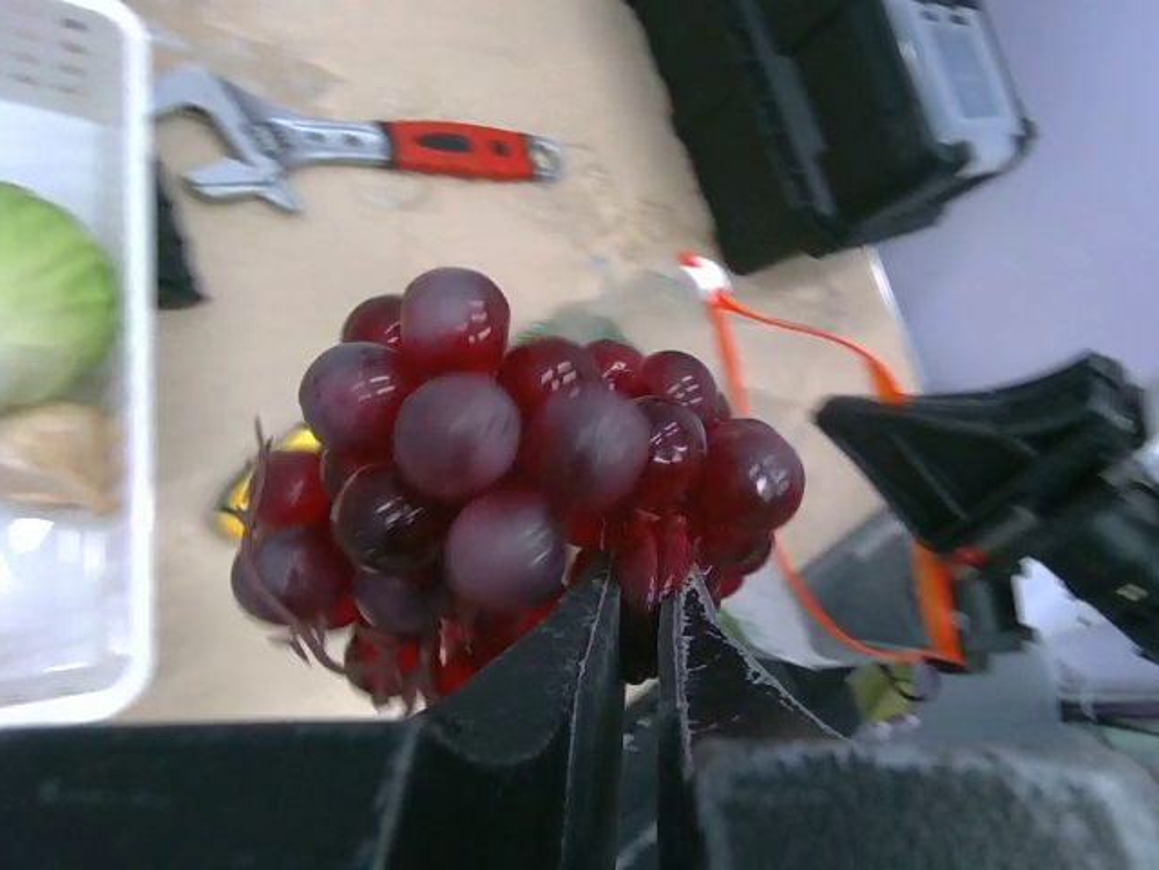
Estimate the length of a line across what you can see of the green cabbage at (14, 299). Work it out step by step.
True size ≈ 8.5 cm
Endpoints: (14, 185), (14, 406)
Size in the image = 406 − 185 = 221 px
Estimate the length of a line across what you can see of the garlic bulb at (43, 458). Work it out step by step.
True size ≈ 4.2 cm
Endpoints: (37, 505), (51, 403)
Size in the image = √((51 − 37)² + (505 − 403)²) = 103 px
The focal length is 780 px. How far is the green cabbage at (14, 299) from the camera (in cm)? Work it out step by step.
Distance = focal length × true size / size in the image = 780 × 8.5 / 221 = 30.0 cm
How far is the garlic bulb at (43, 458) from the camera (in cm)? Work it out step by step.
Distance = focal length × true size / size in the image = 780 × 4.2 / 103 = 31.8 cm
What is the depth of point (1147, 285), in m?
0.702
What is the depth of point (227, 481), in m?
0.394
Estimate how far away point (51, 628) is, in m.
0.338
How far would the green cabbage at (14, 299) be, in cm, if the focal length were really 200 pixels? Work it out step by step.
Distance = focal length × true size / size in the image = 200 × 8.5 / 221 = 7.7 cm
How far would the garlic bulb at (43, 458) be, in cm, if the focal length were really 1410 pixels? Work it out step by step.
Distance = focal length × true size / size in the image = 1410 × 4.2 / 103 = 57.5 cm
